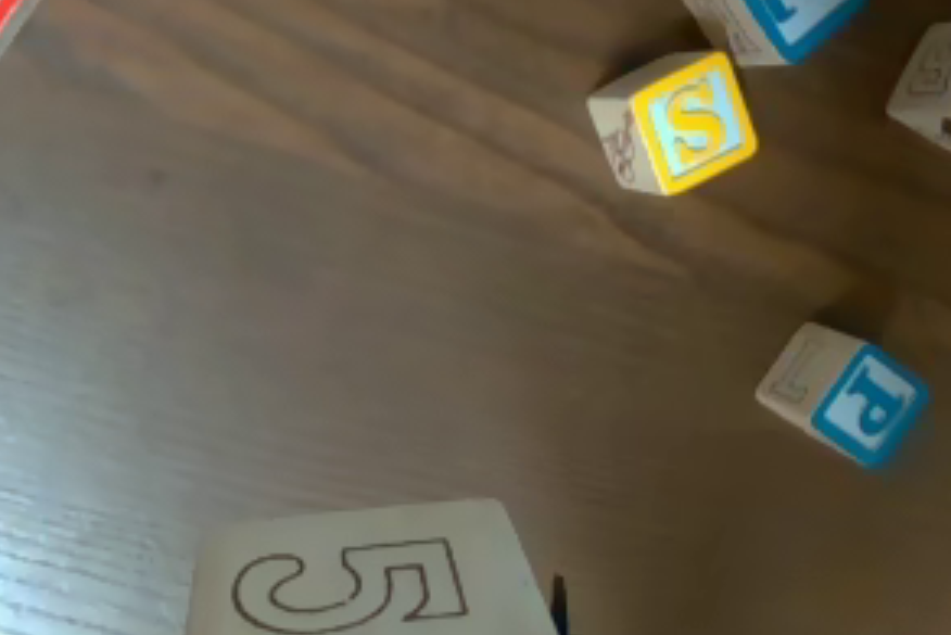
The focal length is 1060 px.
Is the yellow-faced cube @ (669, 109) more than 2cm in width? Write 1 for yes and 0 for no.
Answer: 1
